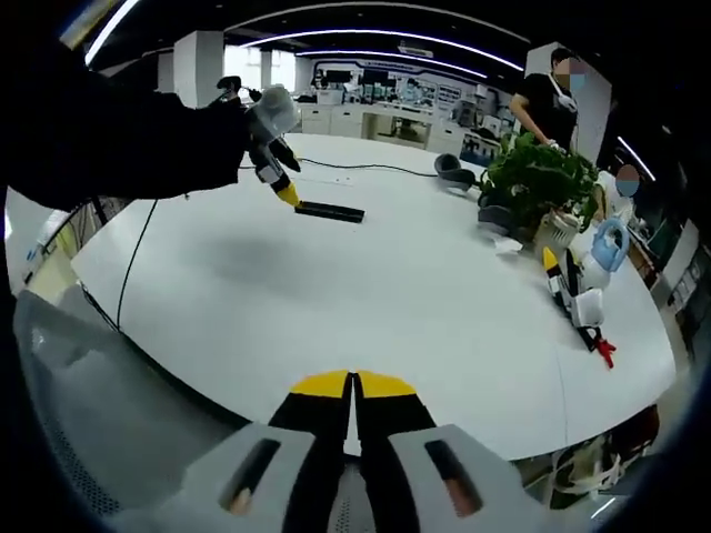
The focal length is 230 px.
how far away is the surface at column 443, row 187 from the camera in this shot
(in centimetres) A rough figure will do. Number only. 67
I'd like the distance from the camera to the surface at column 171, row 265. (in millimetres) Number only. 341
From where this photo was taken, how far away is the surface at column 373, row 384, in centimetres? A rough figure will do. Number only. 9
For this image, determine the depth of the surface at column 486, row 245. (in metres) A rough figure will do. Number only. 0.46
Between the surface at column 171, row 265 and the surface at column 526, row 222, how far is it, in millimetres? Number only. 754
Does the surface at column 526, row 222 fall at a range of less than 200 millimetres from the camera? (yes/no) No.
